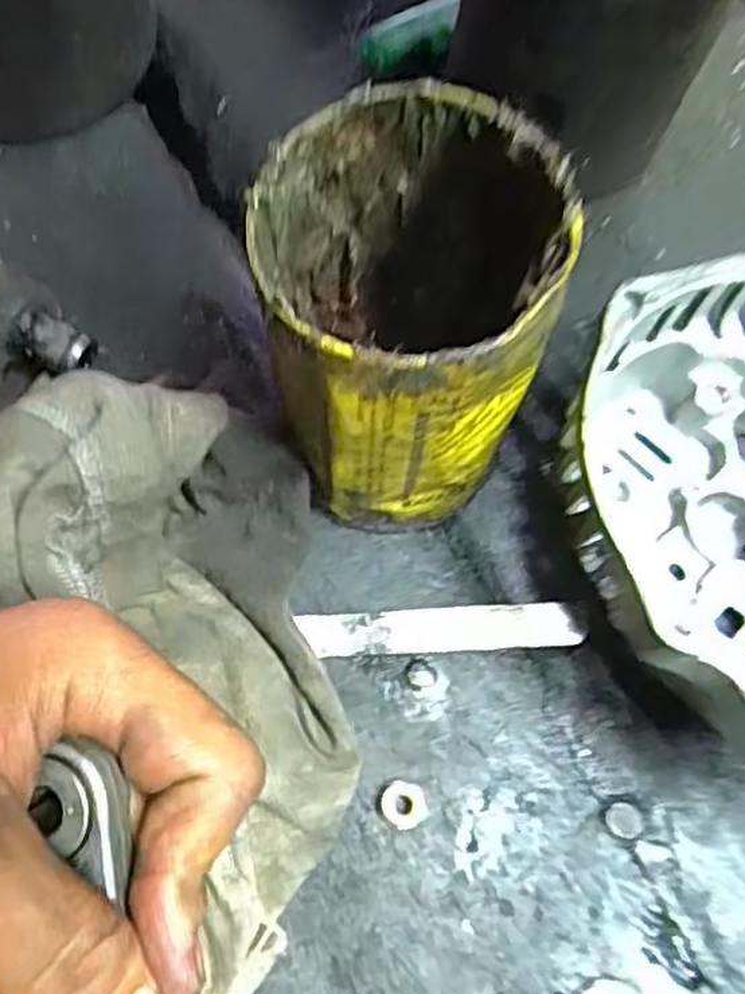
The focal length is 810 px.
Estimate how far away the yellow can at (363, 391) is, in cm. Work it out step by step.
Edges: (408, 79), (408, 524)
True size: about 12.6 cm
Size in the image = 524 - 79 = 445 px
Distance from the camera = focal length * true size / size in the image = 810 * 12.6 / 445 = 22.9 cm
